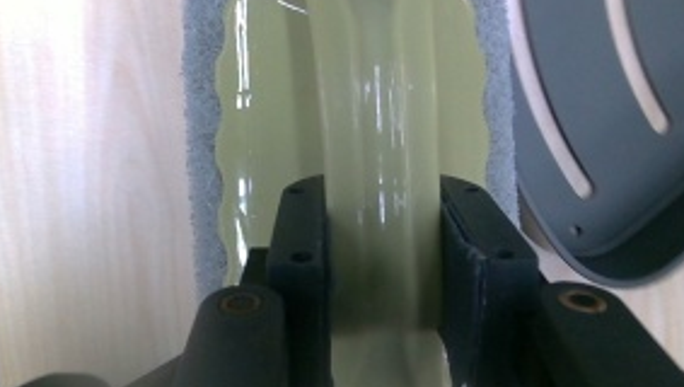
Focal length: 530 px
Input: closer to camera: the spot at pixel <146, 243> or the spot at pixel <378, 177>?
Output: spot at pixel <378, 177>
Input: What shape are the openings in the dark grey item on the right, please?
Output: Long, curved slots
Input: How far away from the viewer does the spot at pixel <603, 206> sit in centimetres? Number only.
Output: 22.1
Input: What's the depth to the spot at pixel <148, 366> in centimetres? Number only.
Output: 23.6
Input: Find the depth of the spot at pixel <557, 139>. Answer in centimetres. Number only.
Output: 21.8
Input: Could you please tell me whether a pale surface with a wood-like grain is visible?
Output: Yes, it is.
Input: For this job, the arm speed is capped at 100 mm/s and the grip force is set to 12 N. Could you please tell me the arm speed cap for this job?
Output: 100 mm/s
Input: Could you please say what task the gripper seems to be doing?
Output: Grasping a glossy, pale green object
